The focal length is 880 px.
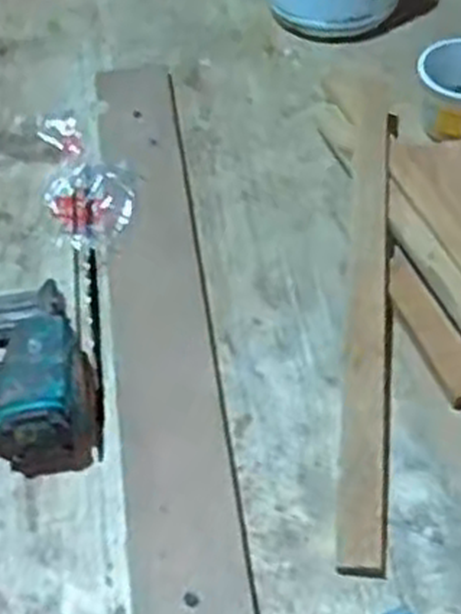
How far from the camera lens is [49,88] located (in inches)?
38.64

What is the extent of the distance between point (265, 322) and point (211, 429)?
0.113 metres

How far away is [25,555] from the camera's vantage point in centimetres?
66.4

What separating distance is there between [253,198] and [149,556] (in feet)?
1.242

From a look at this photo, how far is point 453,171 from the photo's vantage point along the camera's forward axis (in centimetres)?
83.7

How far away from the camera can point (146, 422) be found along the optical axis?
2.308ft

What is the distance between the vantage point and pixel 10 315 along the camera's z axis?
76.3cm

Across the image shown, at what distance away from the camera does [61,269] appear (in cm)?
82.9

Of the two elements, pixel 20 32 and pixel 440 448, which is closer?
pixel 440 448

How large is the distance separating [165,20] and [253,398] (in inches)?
20.65

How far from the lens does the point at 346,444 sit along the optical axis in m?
0.698

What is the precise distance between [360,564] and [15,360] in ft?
0.992

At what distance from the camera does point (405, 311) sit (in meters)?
0.757

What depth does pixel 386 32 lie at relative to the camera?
1.007 m

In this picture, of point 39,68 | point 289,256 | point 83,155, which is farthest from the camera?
point 39,68

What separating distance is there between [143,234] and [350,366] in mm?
236

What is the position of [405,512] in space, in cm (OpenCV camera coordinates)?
(13.1, 15.2, 65.9)

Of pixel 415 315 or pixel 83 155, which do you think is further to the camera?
pixel 83 155

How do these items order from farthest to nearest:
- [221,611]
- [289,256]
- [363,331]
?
1. [289,256]
2. [363,331]
3. [221,611]

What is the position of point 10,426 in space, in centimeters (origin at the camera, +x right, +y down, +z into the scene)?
(-15.9, 8.6, 66.7)

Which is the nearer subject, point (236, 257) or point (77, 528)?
point (77, 528)

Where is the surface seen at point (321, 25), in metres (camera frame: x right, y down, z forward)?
(0.107, -0.335, 1.018)

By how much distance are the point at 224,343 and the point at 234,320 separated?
0.026 meters
